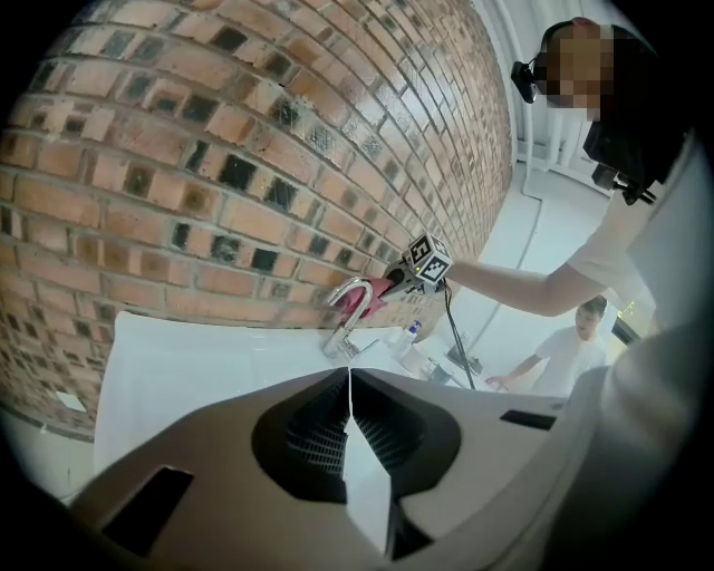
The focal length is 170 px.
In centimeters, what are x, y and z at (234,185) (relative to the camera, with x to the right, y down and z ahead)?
(-18.1, -14.7, 20.3)

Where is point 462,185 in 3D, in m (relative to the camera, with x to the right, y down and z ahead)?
(0.462, -0.414, 0.587)

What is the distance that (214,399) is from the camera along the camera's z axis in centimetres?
20.8

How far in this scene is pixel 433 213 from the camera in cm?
55.1

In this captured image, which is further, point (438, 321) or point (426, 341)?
point (438, 321)

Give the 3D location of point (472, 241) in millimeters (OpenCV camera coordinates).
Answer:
(816, -284, 1005)

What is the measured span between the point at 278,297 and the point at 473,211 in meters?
1.036

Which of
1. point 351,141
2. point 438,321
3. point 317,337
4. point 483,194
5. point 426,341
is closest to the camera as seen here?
point 351,141

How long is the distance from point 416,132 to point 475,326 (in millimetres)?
1511

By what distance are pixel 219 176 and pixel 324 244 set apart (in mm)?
231

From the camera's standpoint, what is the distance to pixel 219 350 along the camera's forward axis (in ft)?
0.893

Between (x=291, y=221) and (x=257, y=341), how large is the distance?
275 millimetres

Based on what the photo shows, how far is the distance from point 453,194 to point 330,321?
0.675 meters

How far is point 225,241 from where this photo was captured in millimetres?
235

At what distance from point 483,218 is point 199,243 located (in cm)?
142.2

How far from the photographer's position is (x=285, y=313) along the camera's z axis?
15.21 inches

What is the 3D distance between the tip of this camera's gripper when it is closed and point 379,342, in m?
0.616

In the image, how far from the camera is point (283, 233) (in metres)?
0.292

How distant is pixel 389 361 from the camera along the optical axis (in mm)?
621

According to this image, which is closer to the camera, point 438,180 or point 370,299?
point 370,299

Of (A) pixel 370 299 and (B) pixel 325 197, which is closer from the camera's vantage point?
(B) pixel 325 197

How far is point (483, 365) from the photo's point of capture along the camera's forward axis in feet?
3.773

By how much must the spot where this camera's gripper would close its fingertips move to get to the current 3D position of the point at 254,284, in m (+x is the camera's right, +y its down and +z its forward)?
(-0.204, -0.048, 0.195)

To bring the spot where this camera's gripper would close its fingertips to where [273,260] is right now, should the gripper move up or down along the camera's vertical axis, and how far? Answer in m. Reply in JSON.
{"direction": "up", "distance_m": 0.096}

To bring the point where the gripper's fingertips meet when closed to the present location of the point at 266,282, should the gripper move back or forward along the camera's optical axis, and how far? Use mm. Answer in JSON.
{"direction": "forward", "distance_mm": 208}

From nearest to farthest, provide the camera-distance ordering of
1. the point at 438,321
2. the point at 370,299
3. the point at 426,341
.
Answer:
the point at 370,299, the point at 426,341, the point at 438,321

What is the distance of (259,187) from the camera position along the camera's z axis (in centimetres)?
22.7
